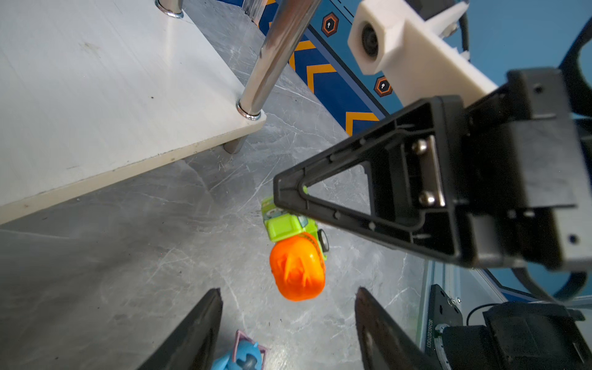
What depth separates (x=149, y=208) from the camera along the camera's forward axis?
0.198 meters

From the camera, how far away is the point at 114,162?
0.142 metres

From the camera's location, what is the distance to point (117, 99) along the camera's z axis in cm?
16.5

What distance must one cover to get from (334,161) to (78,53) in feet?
0.719

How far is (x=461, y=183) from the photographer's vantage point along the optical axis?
83 mm

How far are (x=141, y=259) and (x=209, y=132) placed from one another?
118 mm

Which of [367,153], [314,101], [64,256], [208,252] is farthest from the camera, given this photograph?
[314,101]

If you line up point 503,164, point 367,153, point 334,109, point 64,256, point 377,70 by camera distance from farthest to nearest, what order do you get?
point 334,109
point 64,256
point 377,70
point 367,153
point 503,164

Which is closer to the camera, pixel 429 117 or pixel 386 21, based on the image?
pixel 429 117

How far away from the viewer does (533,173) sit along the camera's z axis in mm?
68

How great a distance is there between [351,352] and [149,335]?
0.207 m

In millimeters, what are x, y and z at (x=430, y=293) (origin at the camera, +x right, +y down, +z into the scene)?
(253, 186, 369)

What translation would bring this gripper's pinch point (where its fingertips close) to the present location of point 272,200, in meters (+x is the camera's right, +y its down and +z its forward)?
(-0.008, -0.040, 0.023)

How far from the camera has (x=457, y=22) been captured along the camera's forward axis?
119mm

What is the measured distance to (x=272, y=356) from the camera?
19.3 centimetres

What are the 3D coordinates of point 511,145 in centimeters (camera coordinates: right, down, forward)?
(7.6, -1.1, 7.1)

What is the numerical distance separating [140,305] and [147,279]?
0.017 meters

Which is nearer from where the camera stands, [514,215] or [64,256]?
[514,215]

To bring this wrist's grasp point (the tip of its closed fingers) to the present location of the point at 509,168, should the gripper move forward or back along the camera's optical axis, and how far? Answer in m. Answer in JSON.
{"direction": "back", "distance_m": 0.023}

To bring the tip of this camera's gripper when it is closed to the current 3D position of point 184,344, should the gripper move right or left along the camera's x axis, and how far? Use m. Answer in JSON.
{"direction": "left", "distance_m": 0.031}

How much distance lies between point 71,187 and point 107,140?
1.46 inches

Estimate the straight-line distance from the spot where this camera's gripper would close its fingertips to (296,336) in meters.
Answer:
0.155

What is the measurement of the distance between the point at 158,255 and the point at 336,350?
8.16 inches

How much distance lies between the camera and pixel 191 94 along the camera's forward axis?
0.209m

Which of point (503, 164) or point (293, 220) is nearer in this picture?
point (503, 164)

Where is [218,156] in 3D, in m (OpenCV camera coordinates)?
(-0.092, -0.030, 0.270)

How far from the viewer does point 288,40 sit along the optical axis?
0.182 metres
